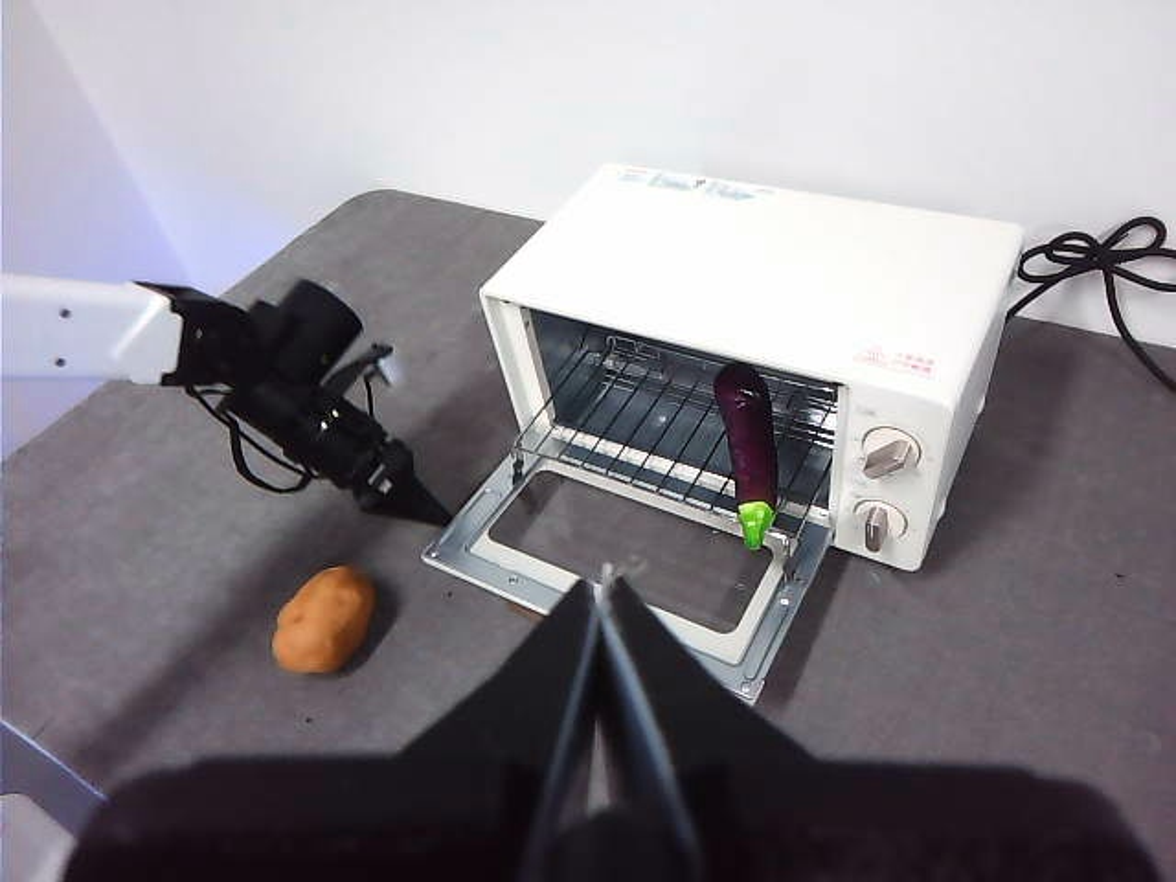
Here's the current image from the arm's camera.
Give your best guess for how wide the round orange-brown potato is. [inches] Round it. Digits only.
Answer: 3
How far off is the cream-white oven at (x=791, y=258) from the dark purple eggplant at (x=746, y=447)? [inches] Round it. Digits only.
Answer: 6
